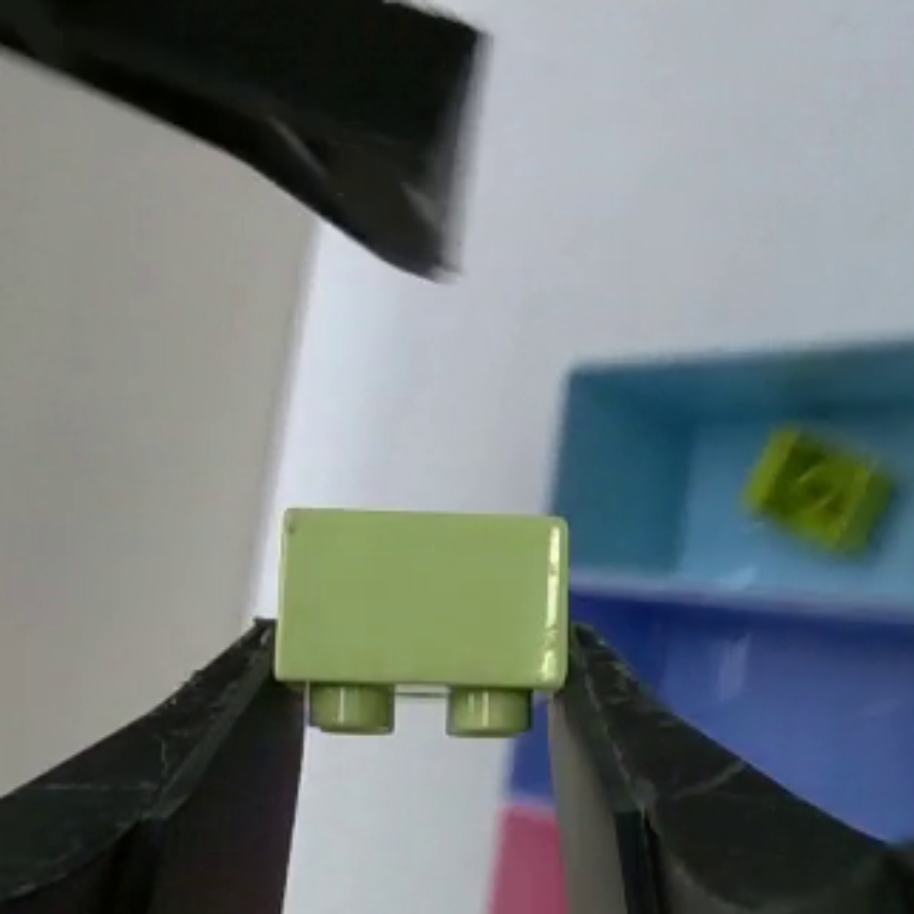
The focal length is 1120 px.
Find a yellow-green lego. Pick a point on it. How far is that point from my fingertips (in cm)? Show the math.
Where the fingertips would meet: pixel (421, 648), depth ≈ 14.9 cm
Yellow-green lego: pixel (421, 600), depth ≈ 11.8 cm
Ahead = object depth - fingertip depth = 11.8 - 14.9 = -3.1 cm
Right of the fingertips ≈ 0.1 cm
Down from the fingertips ≈ -0.8 cm
Total distance = √(ahead² + right² + down²) = √((-3.1)² + 0.1² + (-0.8)²) = 3.2 cm
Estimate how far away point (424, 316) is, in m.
0.552
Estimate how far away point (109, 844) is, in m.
0.076
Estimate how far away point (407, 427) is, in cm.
54.6
